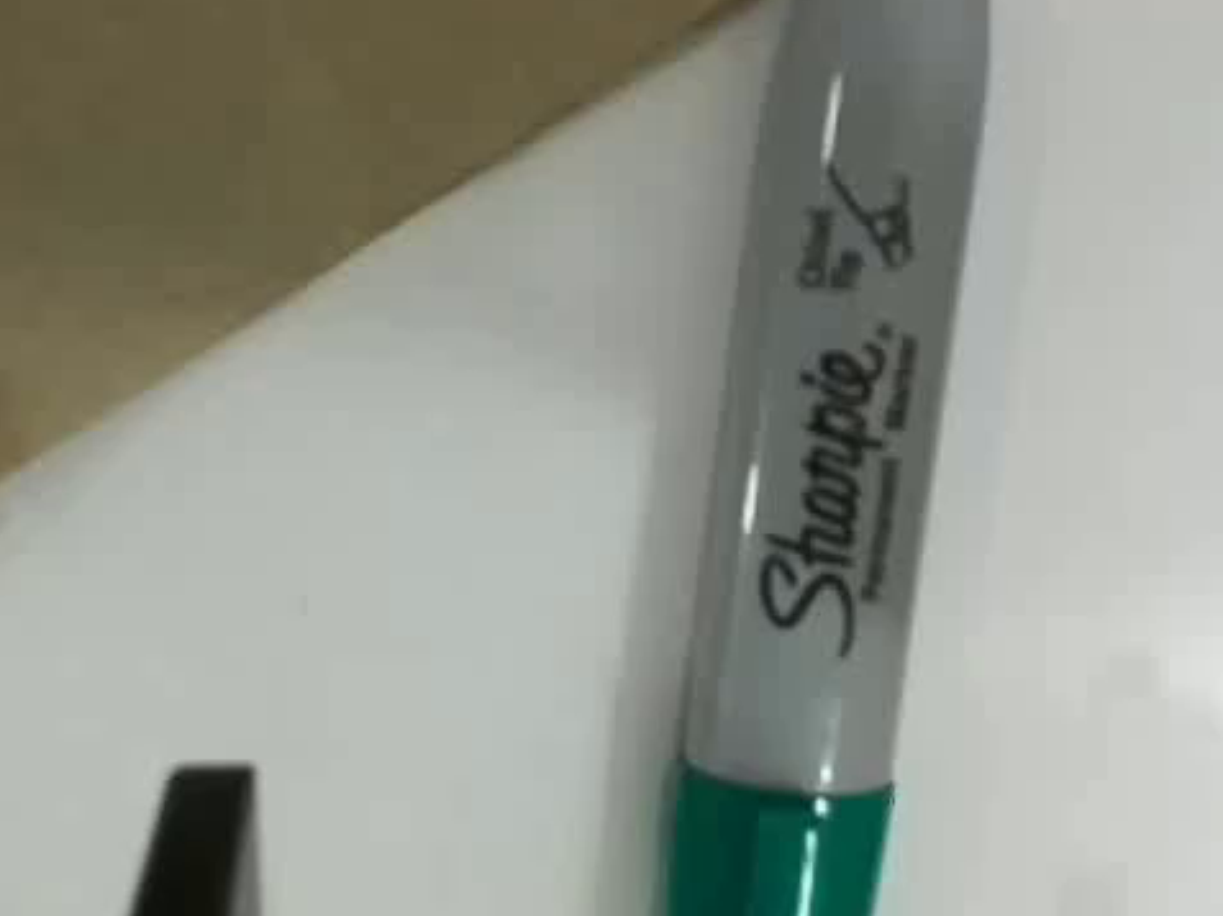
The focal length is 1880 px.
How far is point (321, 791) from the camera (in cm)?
21.2
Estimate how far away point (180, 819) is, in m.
0.144
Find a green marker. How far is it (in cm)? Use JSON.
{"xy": [873, 93], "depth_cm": 18.0}
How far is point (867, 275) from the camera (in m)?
0.185
